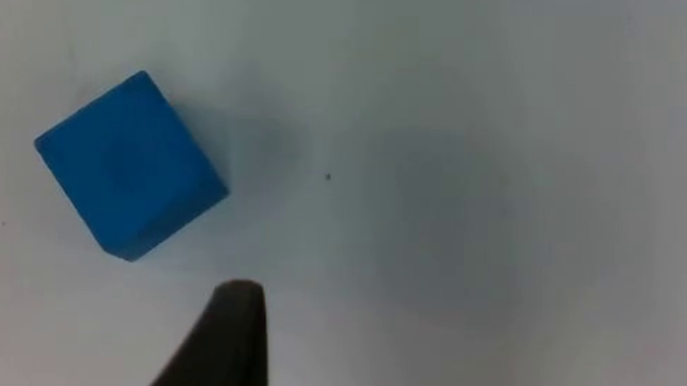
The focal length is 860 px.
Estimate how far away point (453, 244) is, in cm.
35.2
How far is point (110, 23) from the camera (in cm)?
38.0
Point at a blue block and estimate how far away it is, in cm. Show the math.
Location: (124, 158)
Endpoints: (89, 105), (174, 232)
Size in pixels = √((174 - 89)² + (232 - 105)²) = 153 px
Real size ≈ 6.1 cm
Depth = focal length · real size / size in pixels = 860 · 6.1 / 153 = 34.3 cm
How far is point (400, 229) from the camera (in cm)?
35.4
